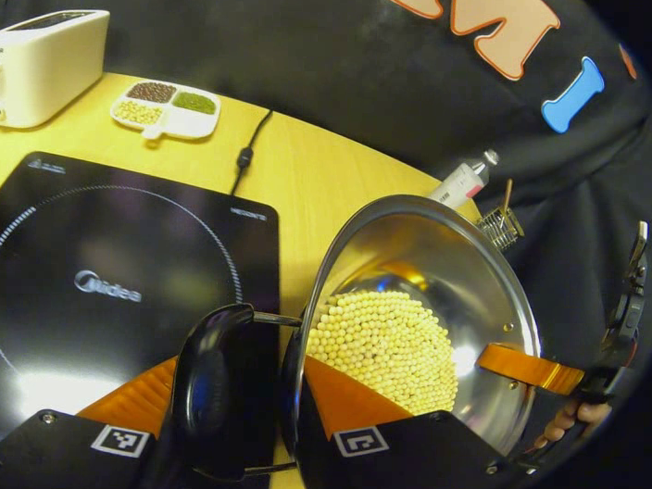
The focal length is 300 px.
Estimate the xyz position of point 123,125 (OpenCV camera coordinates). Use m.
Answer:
(-0.257, -0.183, 0.293)

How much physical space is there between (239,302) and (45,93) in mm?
373

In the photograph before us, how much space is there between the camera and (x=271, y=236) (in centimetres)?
25.8

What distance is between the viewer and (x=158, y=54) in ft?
1.111

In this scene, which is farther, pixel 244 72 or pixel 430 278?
pixel 244 72

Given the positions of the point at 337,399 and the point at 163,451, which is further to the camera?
the point at 337,399

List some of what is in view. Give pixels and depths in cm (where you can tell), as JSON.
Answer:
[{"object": "black cord", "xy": [249, 154]}, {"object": "cream toaster", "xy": [41, 66], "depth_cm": 15.2}, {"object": "induction cooktop", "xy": [94, 299], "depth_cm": 14.4}]

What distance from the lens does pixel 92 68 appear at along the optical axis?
0.266 meters

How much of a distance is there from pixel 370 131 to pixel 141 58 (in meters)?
0.462

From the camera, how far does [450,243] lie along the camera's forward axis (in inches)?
9.08

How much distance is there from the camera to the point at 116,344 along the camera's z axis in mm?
138

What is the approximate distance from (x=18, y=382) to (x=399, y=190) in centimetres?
60.7

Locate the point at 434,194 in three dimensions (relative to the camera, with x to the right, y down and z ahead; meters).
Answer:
(0.215, -0.102, 0.538)

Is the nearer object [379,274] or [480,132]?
[379,274]

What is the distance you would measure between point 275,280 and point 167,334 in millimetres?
100

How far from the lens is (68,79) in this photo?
0.726 ft

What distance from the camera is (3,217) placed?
0.123m

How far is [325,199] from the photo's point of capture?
41.0 cm
